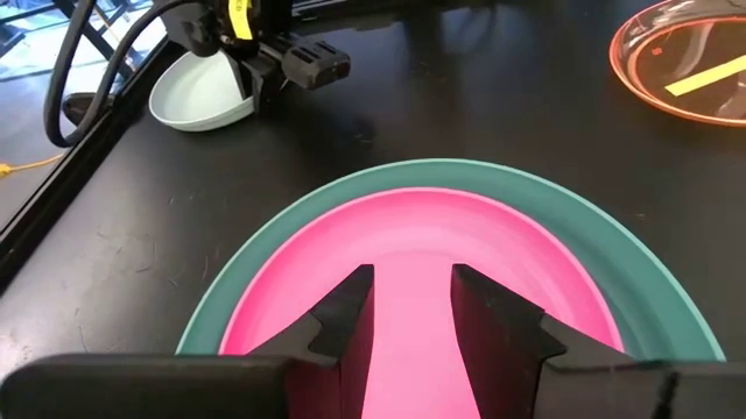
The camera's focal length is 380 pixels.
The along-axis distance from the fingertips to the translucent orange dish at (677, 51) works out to 22.2cm.
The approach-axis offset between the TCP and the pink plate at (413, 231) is 11.7cm.
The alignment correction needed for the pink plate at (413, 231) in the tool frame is 1.2cm to the right and 3.4cm down.
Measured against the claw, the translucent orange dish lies right.
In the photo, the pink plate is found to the right of the gripper.
